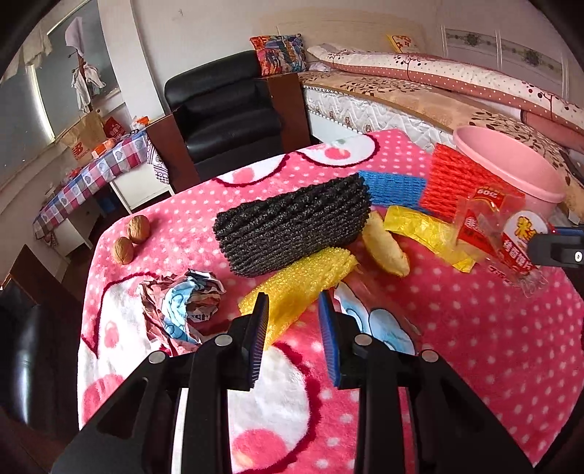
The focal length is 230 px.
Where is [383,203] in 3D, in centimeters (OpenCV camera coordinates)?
(8.9, -3.6, 20.9)

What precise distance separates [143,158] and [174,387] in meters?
1.40

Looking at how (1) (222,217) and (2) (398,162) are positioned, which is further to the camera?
(2) (398,162)

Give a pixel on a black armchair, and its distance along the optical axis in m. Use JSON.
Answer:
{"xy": [226, 109], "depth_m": 1.343}

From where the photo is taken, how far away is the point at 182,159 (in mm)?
1125

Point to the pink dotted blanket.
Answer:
(474, 346)

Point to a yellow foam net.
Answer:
(303,280)

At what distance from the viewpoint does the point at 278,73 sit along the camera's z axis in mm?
1284

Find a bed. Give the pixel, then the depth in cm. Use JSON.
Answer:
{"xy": [419, 94], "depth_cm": 52.2}

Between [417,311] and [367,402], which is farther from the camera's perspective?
[417,311]

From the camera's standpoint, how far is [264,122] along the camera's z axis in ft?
3.76

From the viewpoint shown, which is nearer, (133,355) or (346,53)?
(133,355)

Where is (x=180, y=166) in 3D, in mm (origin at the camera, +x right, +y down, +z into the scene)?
(-661, -432, 1154)

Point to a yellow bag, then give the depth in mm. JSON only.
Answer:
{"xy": [427, 233], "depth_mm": 159}

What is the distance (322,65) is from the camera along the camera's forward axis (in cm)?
121.3

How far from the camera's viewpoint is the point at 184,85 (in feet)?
4.03

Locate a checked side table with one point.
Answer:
(91, 175)

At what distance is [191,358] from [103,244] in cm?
30.9

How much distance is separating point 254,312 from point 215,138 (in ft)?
4.09

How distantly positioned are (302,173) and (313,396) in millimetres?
249

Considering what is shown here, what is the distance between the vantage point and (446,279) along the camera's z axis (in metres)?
0.15

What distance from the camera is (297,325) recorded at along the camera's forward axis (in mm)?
149

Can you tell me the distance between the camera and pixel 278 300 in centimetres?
13.2
